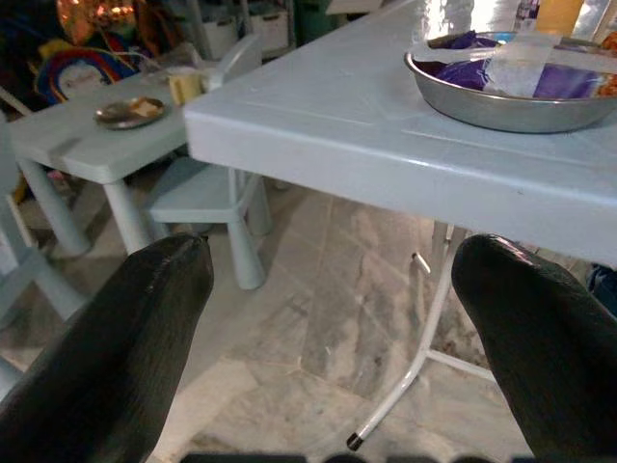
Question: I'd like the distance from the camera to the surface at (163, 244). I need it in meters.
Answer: 0.084 m

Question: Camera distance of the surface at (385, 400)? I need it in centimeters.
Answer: 81.3 cm

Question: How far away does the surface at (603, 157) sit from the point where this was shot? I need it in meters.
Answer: 0.244 m

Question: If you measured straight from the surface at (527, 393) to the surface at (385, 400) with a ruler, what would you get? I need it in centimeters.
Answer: 81.6 cm

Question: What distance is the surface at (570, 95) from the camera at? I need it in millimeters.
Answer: 262 mm

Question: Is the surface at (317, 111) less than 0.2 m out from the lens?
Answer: No

